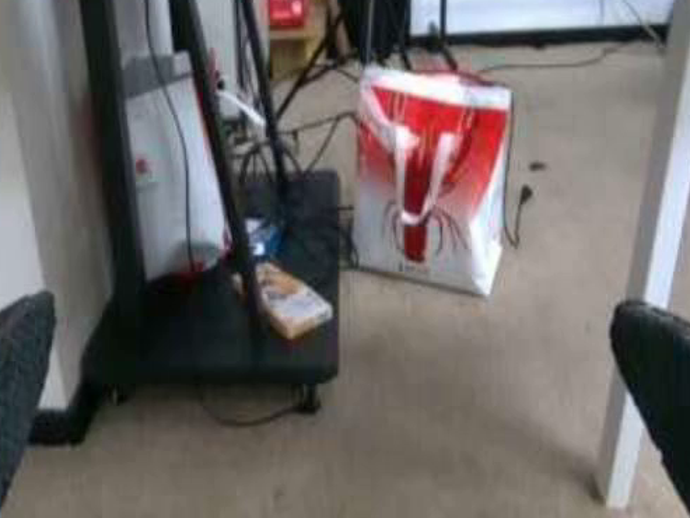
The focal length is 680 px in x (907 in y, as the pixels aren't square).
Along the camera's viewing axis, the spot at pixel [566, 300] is one hundred thirty-two centimetres out.
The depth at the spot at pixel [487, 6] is two hundred seventy-seven centimetres.
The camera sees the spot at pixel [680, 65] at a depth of seventy-two centimetres.
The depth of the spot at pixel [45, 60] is ninety-one centimetres.
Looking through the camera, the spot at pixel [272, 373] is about one hundred two centimetres away.
